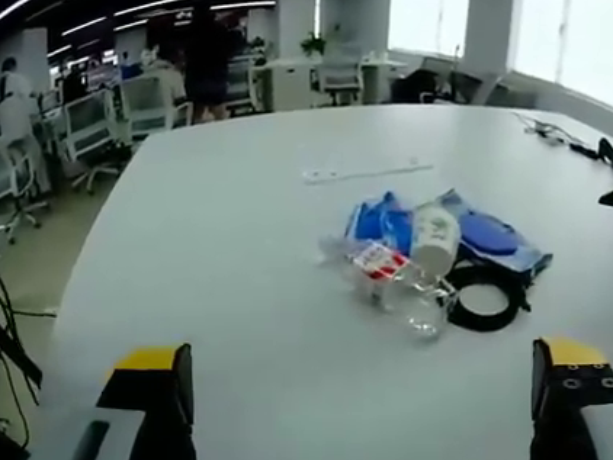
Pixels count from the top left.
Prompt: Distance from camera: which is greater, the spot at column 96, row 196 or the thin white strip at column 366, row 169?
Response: spot at column 96, row 196

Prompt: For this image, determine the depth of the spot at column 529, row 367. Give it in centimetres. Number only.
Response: 23.8

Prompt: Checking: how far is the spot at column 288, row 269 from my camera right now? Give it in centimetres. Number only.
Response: 40.0

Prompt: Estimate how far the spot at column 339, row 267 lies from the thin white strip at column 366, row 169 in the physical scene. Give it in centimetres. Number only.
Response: 31.6

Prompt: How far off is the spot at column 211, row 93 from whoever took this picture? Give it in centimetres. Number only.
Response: 239.8

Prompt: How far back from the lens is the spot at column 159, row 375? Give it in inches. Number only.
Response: 3.2

